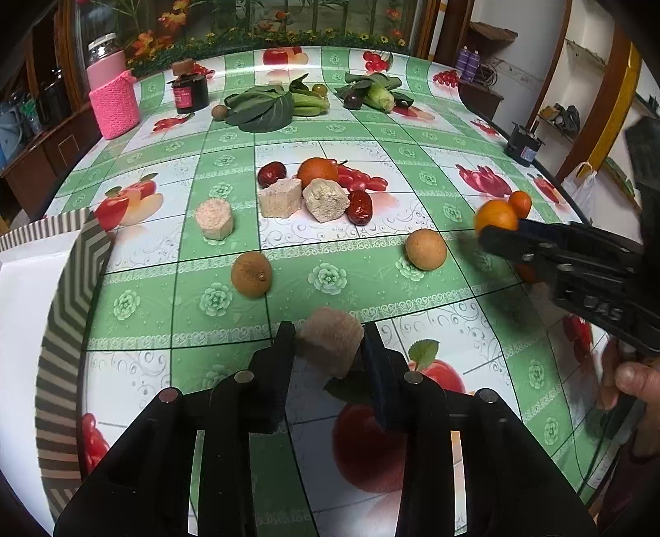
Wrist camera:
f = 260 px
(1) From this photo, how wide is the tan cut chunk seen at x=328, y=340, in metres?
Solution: 0.026 m
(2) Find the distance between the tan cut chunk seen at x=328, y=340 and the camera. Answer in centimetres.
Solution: 10.2 cm
